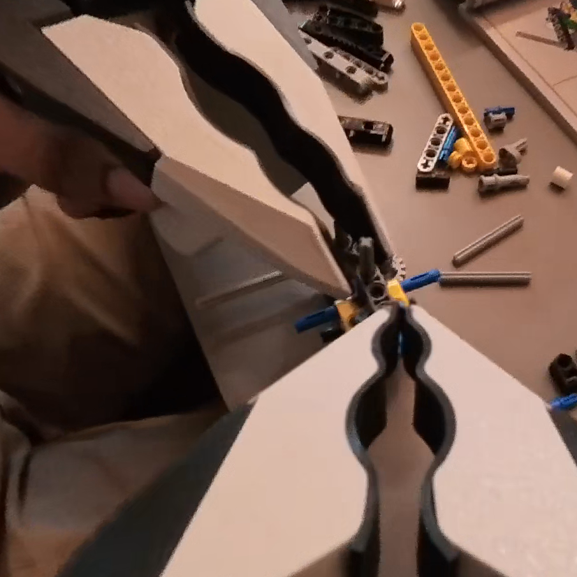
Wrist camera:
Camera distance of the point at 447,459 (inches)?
3.0 in
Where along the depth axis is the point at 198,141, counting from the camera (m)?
0.157 m
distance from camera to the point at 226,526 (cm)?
7.2 cm
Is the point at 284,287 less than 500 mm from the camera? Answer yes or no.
yes
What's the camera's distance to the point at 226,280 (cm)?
23.3 cm
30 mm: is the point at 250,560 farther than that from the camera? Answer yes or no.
yes
